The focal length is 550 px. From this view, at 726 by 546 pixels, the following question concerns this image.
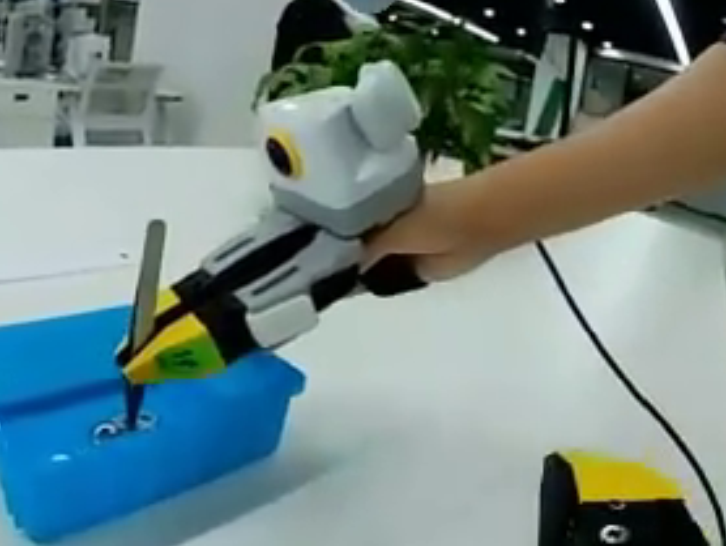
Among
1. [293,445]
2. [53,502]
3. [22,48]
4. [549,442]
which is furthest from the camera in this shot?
[22,48]

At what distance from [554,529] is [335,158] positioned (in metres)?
0.200

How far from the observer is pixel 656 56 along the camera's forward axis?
4830 mm

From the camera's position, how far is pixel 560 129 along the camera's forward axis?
2111 millimetres

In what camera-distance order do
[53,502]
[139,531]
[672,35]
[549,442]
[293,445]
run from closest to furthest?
1. [53,502]
2. [139,531]
3. [293,445]
4. [549,442]
5. [672,35]

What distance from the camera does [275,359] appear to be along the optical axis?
0.311 metres

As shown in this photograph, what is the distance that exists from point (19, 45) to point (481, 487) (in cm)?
355.5

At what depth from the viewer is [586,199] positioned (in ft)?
0.929

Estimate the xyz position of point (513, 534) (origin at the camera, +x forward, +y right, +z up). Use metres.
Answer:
(0.281, 0.091, -0.147)

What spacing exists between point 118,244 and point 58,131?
8.348 feet

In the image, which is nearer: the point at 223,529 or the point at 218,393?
the point at 223,529

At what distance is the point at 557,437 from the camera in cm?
38.7

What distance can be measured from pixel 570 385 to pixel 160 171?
793 mm

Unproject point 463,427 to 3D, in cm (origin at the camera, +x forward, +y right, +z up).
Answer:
(38.1, 7.5, -11.0)

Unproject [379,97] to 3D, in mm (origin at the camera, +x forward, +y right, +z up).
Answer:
(253, 10, 82)

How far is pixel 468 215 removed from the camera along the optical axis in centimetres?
29.6

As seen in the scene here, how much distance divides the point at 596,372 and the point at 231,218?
51.8cm

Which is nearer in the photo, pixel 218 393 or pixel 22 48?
pixel 218 393

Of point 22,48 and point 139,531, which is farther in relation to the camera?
point 22,48

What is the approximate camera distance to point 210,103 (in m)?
3.140

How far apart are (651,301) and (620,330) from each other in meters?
0.204

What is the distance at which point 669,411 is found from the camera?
1.479 feet

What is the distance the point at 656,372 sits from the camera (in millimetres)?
530
